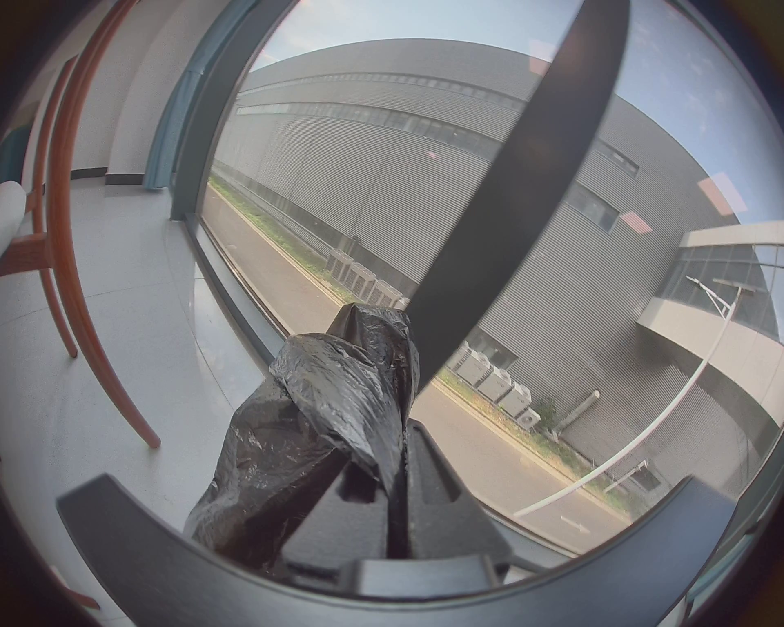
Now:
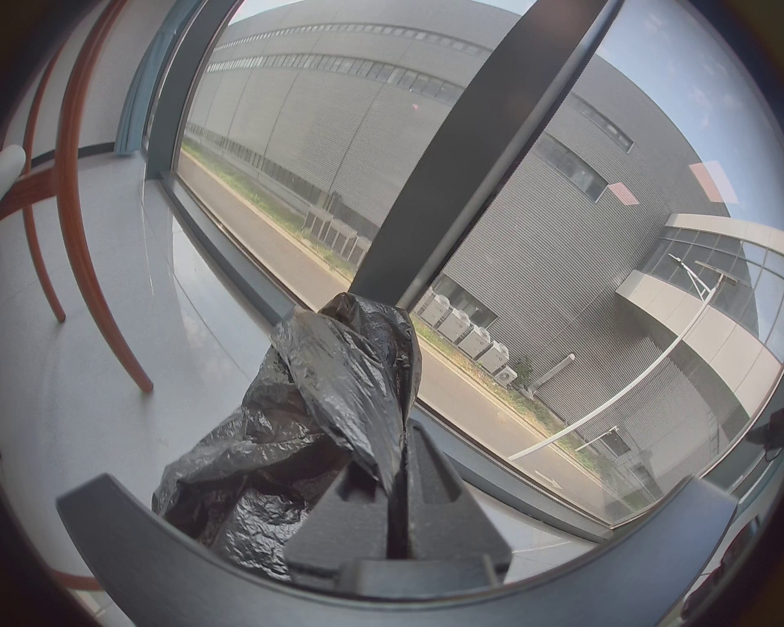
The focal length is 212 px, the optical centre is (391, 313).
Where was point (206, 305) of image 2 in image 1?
[218, 361]
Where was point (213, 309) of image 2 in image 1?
[225, 365]
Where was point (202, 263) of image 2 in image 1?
[218, 314]
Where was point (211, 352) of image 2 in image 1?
[220, 412]
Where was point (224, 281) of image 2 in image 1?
[238, 336]
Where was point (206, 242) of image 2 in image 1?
[222, 292]
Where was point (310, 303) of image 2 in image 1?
hidden
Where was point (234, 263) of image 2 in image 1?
[249, 319]
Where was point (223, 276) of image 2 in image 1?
[237, 330]
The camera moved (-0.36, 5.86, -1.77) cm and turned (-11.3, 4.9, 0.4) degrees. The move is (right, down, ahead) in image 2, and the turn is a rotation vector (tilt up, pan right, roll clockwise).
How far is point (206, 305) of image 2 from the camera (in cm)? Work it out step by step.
In image 1: (218, 361)
Lens distortion: too large to triangulate
Depth ≈ 42.6 cm
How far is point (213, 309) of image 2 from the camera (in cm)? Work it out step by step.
In image 1: (225, 365)
Lens distortion: too large to triangulate
Depth ≈ 43.2 cm
